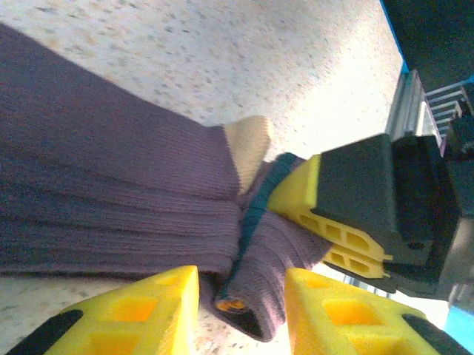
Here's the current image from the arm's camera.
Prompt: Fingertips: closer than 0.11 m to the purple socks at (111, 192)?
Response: Yes.

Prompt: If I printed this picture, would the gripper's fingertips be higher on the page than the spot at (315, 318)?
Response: Yes.

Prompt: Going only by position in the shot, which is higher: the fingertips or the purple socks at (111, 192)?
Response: The purple socks at (111, 192).

